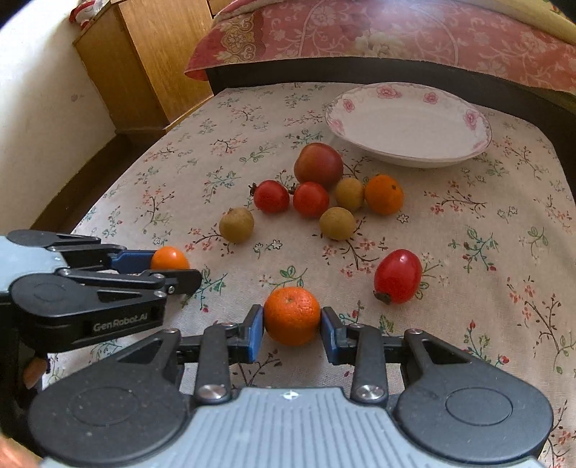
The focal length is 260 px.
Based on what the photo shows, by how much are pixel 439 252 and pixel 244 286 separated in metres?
0.149

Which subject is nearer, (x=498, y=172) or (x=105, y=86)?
(x=498, y=172)

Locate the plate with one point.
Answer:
(410,153)

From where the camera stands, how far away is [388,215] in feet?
0.688

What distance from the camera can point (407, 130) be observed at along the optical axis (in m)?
0.261

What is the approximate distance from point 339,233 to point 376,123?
17.1cm

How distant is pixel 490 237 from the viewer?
17.1 centimetres

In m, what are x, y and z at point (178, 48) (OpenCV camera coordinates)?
(-0.377, -0.679, 0.654)

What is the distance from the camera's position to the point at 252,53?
392mm

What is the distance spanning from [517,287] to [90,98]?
1385mm

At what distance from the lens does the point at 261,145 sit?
1.000 feet

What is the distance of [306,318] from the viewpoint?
5.24 inches

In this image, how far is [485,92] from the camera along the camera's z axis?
259 millimetres

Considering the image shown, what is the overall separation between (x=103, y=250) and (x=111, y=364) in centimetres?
14.3

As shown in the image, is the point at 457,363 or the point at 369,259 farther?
the point at 369,259

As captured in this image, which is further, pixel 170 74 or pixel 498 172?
pixel 170 74

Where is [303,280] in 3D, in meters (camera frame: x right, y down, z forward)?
(0.010, 0.022, 0.192)

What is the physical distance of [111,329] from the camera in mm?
102
